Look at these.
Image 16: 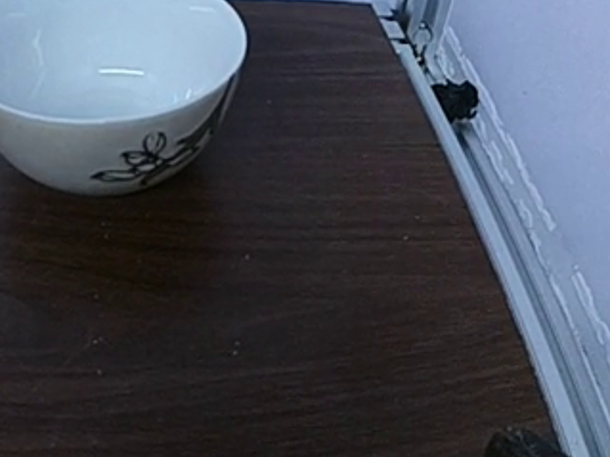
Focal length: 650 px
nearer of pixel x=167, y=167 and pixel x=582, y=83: Pixel x=167, y=167.
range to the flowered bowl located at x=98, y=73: 11.1 in.
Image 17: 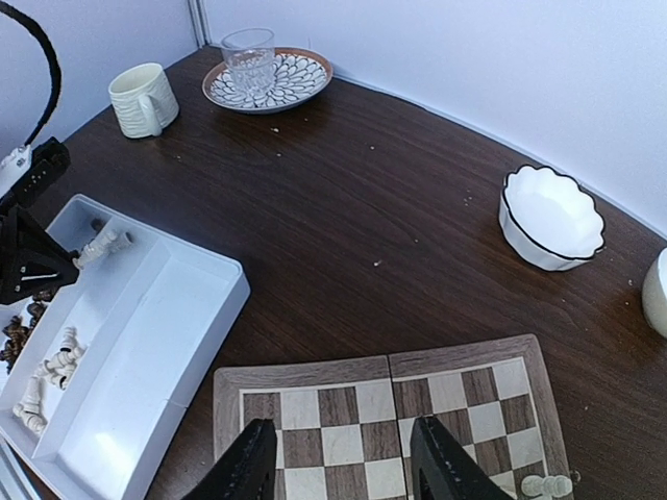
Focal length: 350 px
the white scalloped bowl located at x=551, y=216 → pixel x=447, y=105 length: 9.7 in.
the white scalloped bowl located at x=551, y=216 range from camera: 15.2 in.
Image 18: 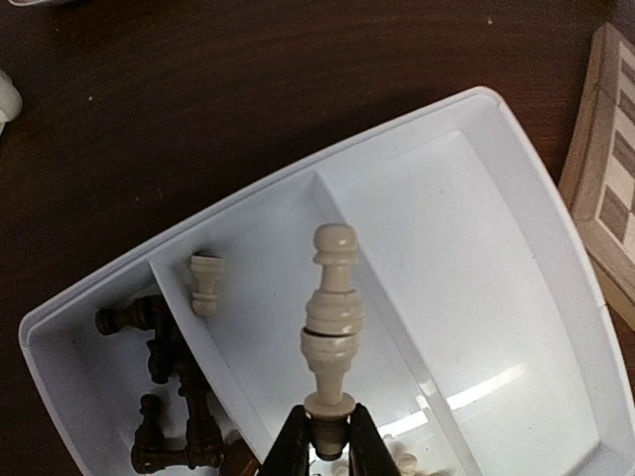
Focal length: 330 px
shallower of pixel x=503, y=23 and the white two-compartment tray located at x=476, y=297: The white two-compartment tray located at x=476, y=297.
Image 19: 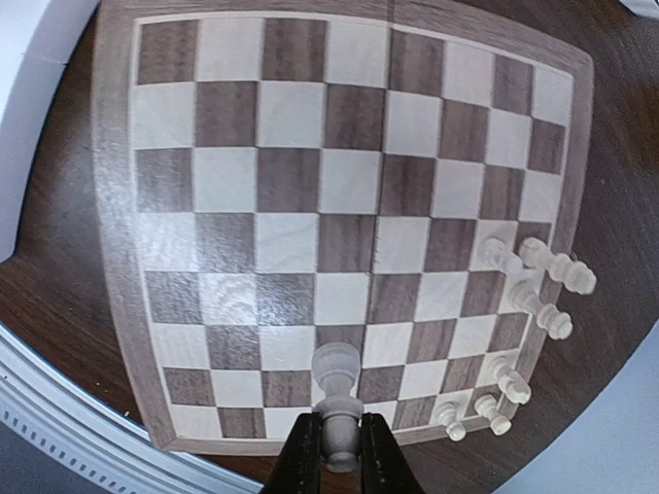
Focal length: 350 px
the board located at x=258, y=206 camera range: 6.3 in.
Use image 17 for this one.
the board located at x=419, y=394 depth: 10.2 in.
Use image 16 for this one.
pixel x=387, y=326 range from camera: 9.6 in.
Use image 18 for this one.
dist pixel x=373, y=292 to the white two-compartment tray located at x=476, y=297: 2.3 in.
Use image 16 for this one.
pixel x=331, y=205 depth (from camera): 11.1 in.
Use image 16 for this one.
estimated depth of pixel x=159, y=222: 10.2 in.
